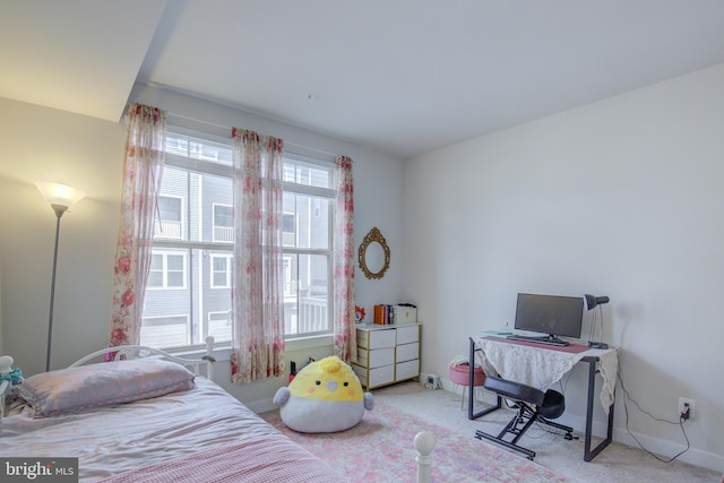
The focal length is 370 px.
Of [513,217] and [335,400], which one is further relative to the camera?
[513,217]

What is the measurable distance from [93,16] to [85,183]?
144cm

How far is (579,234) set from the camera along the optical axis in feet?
10.8

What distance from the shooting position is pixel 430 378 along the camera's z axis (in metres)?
4.32

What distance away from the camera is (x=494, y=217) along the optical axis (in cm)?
391

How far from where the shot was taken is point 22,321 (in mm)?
2430

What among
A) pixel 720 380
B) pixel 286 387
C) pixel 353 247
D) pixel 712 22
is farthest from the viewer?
pixel 353 247

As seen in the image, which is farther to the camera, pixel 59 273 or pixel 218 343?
pixel 218 343

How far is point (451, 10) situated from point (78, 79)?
2.24 metres

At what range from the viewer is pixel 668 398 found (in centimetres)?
276

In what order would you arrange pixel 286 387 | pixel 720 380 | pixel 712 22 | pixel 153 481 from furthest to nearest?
pixel 286 387 → pixel 720 380 → pixel 712 22 → pixel 153 481

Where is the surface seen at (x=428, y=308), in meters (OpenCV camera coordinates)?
(0.82, 0.82, 4.52)

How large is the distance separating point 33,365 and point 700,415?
463cm

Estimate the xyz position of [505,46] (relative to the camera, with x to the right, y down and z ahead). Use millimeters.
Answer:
(934, -1270, 2395)

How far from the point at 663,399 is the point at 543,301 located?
1.06m

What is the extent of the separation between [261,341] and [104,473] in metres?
2.05

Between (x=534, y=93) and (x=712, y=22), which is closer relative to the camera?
(x=712, y=22)

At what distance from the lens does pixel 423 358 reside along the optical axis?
452 cm

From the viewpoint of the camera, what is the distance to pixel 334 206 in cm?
417

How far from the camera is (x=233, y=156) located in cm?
332

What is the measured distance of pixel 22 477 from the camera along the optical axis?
1.33 meters

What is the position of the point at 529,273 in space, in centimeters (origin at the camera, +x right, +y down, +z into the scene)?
(165, 31, 360)

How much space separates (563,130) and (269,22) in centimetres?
272
